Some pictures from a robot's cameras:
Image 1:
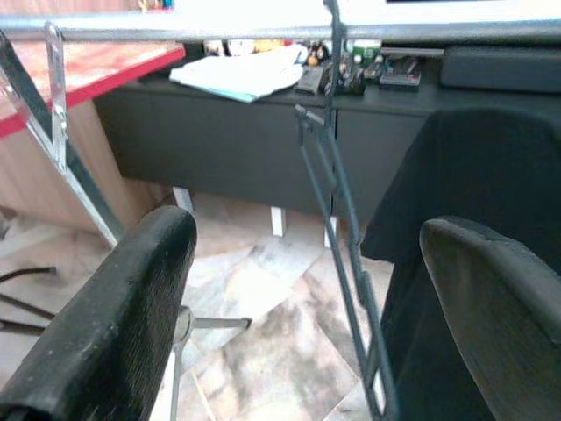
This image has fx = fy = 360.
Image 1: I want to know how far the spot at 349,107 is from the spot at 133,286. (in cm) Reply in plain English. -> 80.9 cm or so.
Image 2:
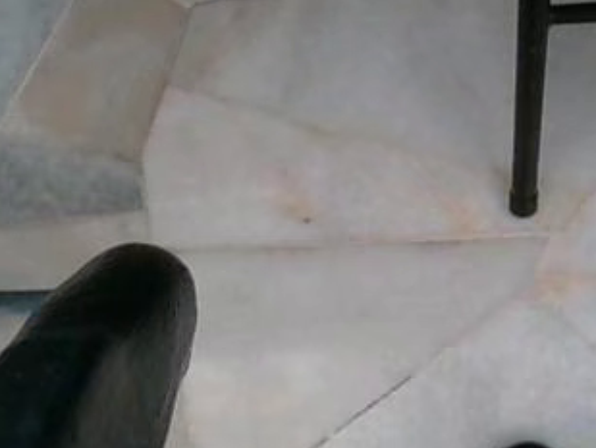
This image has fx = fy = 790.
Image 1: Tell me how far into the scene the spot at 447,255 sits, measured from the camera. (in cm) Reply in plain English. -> I'd say 9.0 cm.
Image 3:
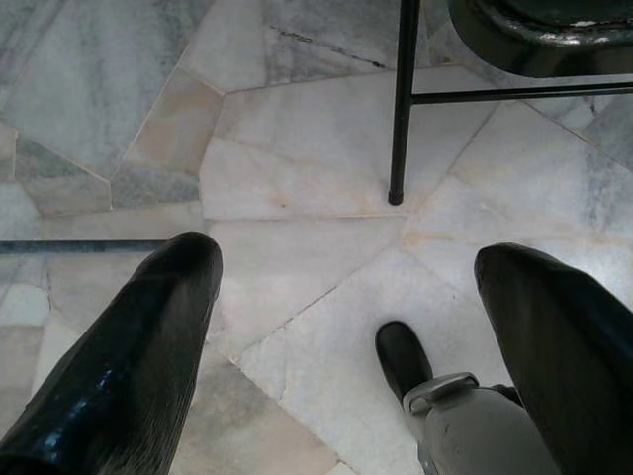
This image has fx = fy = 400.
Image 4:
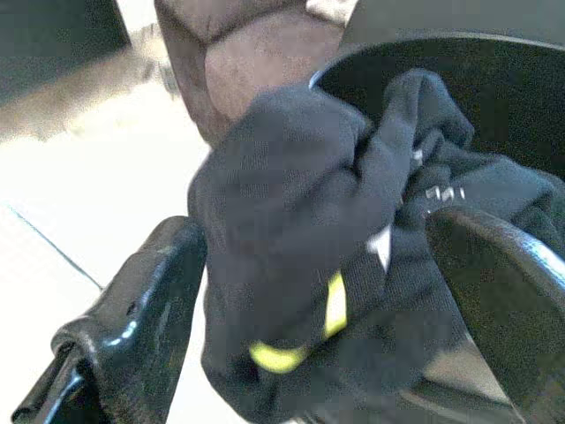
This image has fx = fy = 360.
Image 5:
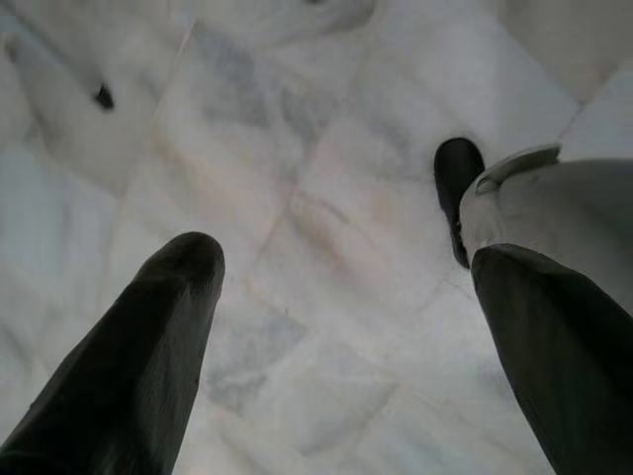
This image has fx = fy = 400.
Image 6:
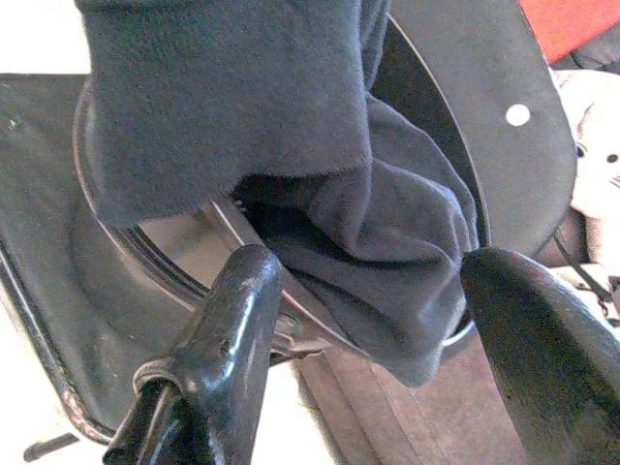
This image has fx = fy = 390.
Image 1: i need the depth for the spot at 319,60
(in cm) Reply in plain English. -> Close to 103.1 cm.
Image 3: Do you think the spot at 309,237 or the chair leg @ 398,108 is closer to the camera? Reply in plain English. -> The chair leg @ 398,108 is the nearer one.
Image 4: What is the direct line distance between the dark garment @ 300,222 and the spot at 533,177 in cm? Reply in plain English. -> That's roughly 12.6 cm.
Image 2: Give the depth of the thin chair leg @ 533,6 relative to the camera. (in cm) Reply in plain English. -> Looks like 48.0 cm.
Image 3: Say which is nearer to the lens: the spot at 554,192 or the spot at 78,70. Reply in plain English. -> The nearer one is the spot at 554,192.
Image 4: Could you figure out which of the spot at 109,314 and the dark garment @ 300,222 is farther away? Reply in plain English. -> The dark garment @ 300,222 is more distant.
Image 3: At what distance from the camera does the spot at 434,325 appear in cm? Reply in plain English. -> 62.7 cm.
